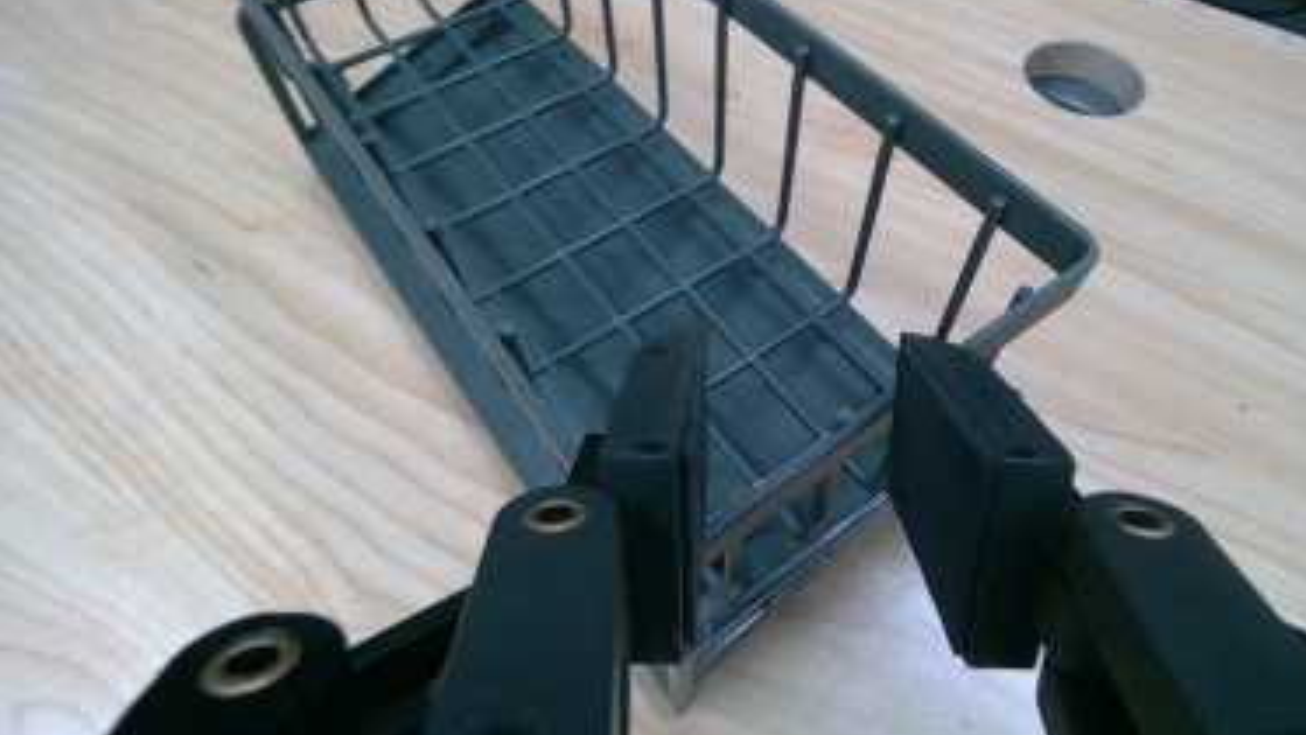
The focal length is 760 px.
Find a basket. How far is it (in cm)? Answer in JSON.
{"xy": [533, 229], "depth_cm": 25.0}
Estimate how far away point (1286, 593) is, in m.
0.20
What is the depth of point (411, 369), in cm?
23.0
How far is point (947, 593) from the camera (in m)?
0.09
